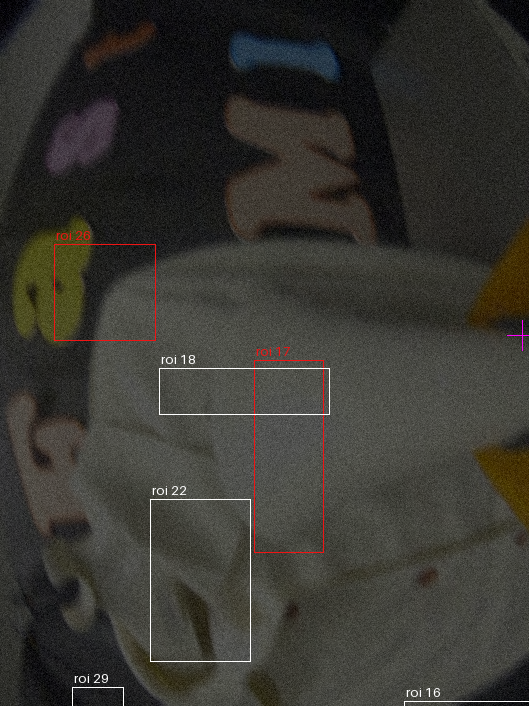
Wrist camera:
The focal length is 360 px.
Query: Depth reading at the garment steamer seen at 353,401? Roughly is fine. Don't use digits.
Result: ten centimetres
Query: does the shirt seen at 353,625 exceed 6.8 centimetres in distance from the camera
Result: yep
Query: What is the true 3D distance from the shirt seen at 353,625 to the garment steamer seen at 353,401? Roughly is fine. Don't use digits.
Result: sixteen centimetres
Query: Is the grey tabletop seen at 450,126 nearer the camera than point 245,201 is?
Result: yep
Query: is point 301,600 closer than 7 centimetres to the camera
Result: nope
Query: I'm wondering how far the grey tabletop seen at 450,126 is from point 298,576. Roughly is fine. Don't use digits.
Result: fifty-one centimetres
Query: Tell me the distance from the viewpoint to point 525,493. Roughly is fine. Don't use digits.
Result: seven centimetres
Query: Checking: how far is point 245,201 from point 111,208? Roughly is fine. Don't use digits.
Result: thirty centimetres
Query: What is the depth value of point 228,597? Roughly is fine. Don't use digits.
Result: sixteen centimetres
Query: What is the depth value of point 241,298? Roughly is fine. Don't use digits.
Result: eighteen centimetres
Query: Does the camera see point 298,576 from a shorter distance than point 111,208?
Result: yep
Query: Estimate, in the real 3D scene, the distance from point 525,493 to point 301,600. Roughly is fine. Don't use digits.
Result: fifteen centimetres
